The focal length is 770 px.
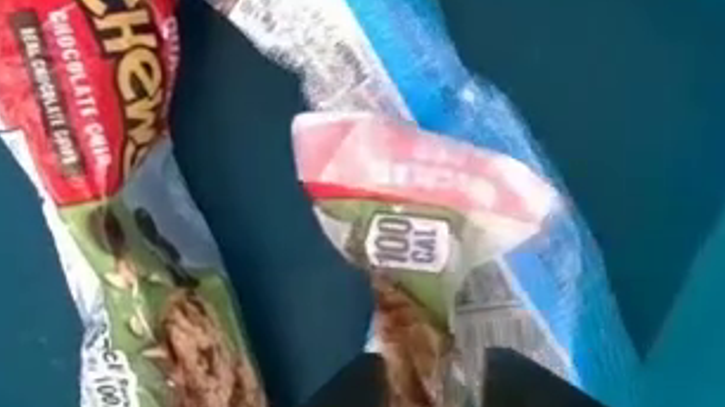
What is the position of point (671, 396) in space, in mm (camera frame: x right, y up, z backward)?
(63, -39, -153)

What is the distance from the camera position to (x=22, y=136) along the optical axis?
10.9 centimetres

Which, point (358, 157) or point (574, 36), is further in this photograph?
point (574, 36)

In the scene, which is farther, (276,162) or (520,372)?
(276,162)

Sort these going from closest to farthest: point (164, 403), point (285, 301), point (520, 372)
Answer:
1. point (520, 372)
2. point (164, 403)
3. point (285, 301)

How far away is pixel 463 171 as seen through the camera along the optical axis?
104 mm

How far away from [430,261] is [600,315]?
0.035 metres

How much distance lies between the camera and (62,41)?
0.357ft

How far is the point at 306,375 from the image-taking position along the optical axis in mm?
154

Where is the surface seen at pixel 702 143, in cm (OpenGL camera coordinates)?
(6.3, 1.1, -14.3)

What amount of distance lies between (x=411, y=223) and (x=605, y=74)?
58 millimetres

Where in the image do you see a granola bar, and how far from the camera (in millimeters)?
[408,195], 104 millimeters

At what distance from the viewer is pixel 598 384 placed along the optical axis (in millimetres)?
121

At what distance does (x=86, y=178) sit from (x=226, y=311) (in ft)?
0.108

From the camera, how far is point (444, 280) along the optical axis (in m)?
0.108

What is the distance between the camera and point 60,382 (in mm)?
155

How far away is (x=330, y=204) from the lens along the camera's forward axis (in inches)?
4.21

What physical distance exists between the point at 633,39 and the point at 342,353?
8.1 centimetres
